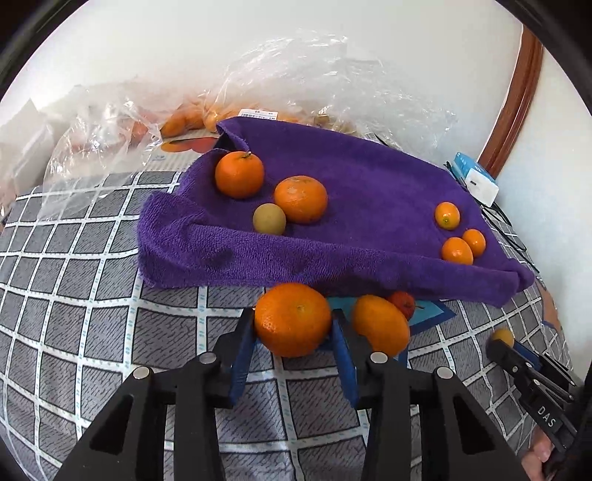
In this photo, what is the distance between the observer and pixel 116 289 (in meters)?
0.111

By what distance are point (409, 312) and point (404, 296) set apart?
1.2 cm

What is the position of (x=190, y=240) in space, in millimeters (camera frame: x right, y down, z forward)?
(-52, -8, 109)

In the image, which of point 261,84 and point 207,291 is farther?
point 261,84

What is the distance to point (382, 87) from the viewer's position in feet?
0.964

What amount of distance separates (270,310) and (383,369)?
0.056 metres

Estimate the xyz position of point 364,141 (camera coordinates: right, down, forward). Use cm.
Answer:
(9.5, -15.2, 26.2)

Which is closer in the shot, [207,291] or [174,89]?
[207,291]

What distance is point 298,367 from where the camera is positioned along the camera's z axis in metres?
0.113

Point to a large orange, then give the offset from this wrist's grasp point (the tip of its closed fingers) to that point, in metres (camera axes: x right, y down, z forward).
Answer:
[292,319], offset (0.000, -0.007, -0.030)

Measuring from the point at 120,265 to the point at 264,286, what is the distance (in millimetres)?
102

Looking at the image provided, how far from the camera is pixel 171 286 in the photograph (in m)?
0.124

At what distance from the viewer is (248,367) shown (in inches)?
3.47

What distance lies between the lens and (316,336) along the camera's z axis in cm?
10.2

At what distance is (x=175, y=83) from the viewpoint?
27.2 cm

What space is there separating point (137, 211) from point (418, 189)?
332mm

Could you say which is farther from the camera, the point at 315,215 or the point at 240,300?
the point at 315,215

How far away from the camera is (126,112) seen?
17.9 cm

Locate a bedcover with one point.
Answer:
(74, 296)

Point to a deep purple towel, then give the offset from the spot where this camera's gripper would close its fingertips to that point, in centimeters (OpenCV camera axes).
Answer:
(370, 207), offset (7.8, -8.4, 8.2)
